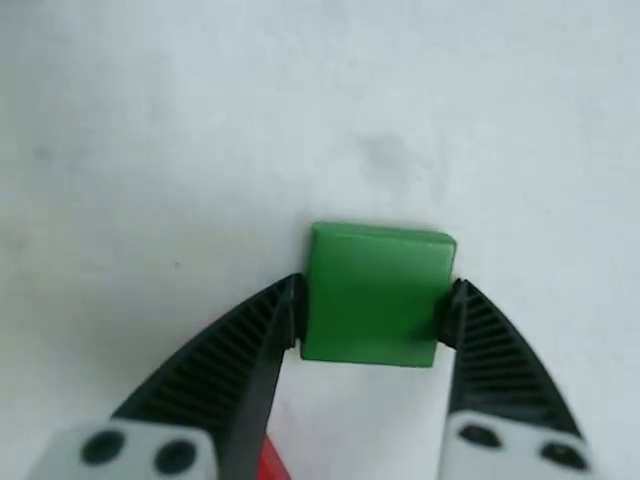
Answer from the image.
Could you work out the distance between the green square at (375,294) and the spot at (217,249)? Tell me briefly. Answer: Roughly 3.9 cm in a straight line.
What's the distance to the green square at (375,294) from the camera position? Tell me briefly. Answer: The camera is 10.8 cm from the green square at (375,294).
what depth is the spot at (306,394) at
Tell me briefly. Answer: Roughly 11.5 cm from the viewpoint.
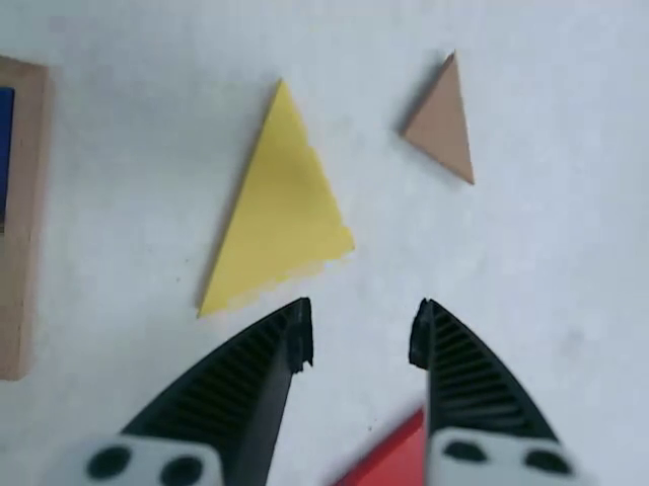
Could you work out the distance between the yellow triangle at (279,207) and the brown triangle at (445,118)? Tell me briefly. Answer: Roughly 6.6 cm in a straight line.
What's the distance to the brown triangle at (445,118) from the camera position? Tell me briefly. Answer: The camera is 16.0 cm from the brown triangle at (445,118).
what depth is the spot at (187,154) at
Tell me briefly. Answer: Roughly 16.6 cm from the viewpoint.
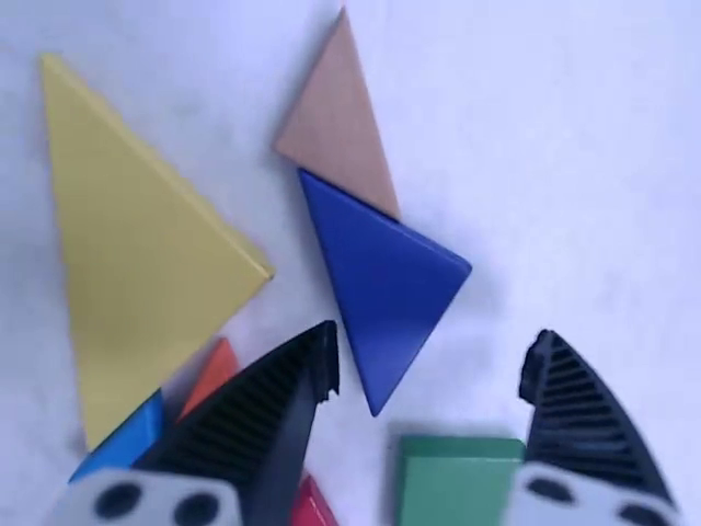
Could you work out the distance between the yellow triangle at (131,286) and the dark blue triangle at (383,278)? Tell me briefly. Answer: Roughly 5.8 cm in a straight line.
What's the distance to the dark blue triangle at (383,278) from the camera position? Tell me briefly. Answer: The camera is 11.6 cm from the dark blue triangle at (383,278).
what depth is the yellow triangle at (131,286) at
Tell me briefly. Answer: Roughly 11.5 cm from the viewpoint.
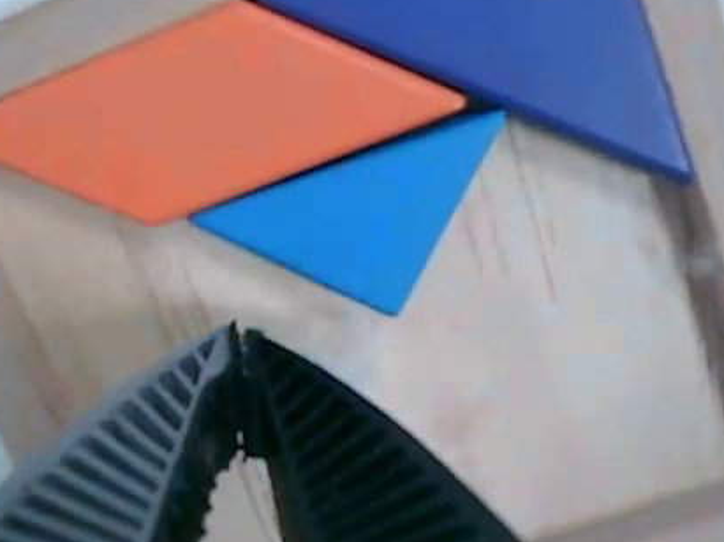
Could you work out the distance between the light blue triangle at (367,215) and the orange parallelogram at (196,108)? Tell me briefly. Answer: Roughly 2.8 cm in a straight line.
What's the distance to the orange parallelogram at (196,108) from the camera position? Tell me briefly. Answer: The camera is 10.8 cm from the orange parallelogram at (196,108).
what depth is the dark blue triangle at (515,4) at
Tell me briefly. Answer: Roughly 10.8 cm from the viewpoint.
